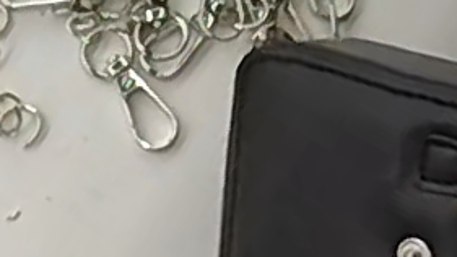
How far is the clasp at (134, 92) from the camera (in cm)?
26.5
